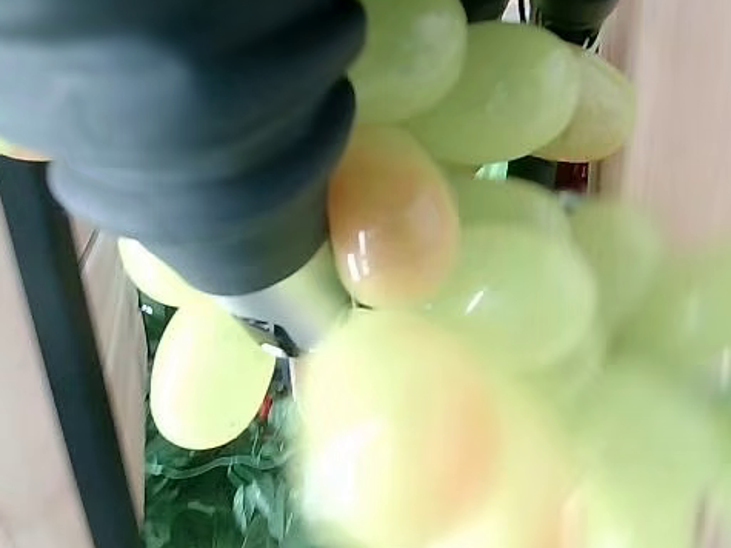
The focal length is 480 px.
**From the camera's viewpoint, is point (162, 279) closer in than point (383, 210)? Reply YES or NO.**
NO.

**Estimate how far from the lens point (562, 413) is. Roughly is fine. Don't use digits.**
Eighty-six millimetres.

**If you measured straight from point (363, 513) to point (383, 210) with a ruler, what would you get? Roughly is fine. Don't use digits.**
Forty-eight millimetres.

**Measure how far point (162, 279) and point (527, 259) are from each other. Roughly is fine. Don't use digits.**
Seventy-one millimetres.

**How far back from the lens is point (527, 259)? Roughly is fine. Don't use digits.**
Eighty millimetres.

**For this image, determine the depth of point (290, 342). Roughly is fine. Don't use digits.**
Eighty-five millimetres.

